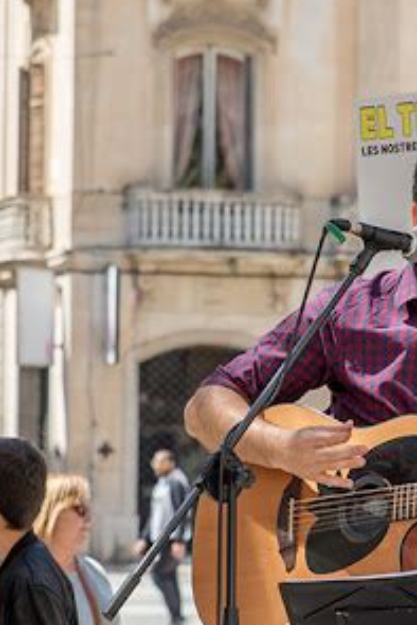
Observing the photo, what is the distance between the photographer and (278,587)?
7.16 m

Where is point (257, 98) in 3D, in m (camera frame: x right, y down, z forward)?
(0.76, -3.34, 54.96)

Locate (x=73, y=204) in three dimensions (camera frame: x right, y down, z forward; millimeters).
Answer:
(-2066, -1645, 53688)

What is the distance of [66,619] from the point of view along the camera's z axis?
27.0 feet

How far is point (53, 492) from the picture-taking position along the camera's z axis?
10.9m

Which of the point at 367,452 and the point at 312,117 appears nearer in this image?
the point at 367,452

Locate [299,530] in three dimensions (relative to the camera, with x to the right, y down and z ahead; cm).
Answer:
(19, 46, 734)

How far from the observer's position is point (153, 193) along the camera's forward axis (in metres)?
53.9

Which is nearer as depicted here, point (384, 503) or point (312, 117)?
point (384, 503)

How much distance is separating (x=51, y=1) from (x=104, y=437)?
280 inches

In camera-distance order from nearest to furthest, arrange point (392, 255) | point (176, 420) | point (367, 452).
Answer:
point (367, 452) < point (392, 255) < point (176, 420)

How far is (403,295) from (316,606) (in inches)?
34.0

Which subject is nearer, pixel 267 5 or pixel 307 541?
pixel 307 541

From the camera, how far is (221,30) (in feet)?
180

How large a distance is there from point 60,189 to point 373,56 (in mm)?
5372

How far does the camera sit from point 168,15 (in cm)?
5450

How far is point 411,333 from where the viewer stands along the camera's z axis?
22.8 feet

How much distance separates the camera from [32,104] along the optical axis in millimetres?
56046

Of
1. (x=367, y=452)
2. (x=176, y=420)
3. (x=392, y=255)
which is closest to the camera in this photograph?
(x=367, y=452)

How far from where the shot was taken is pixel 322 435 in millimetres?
6861

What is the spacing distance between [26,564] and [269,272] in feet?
151

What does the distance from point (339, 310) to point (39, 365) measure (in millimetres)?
46960

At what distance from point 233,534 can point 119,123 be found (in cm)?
4721
